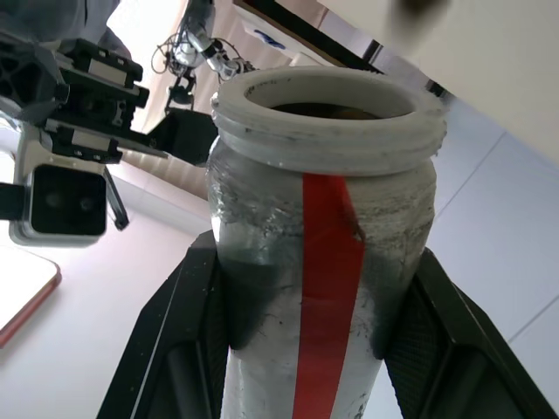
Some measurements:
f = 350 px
Of the spot at pixel 42,197 and the spot at pixel 295,69, which lies nearer to the camera?
Answer: the spot at pixel 295,69
the spot at pixel 172,287 further than 3 centimetres from cam
Answer: yes
Could you estimate how far the spot at pixel 223,265 is from the camera? (Unit: centimetres) Round it.
Answer: 7 centimetres
From this vantage point, how far off is the spot at pixel 390,140? (Unit: centimetres) Round it.
Answer: 6 centimetres
Along the viewing direction, how far away is the spot at pixel 410,329? (Unit: centimetres) Round it.
Answer: 7 centimetres
Distance of the spot at pixel 217,374 from the lens? (Unit: centimetres) Round it.
Answer: 7 centimetres
How far apart are the spot at pixel 223,265 and the spot at pixel 295,69 in real space, point to point? (Unit: centimetres) Round it.
Answer: 5 centimetres
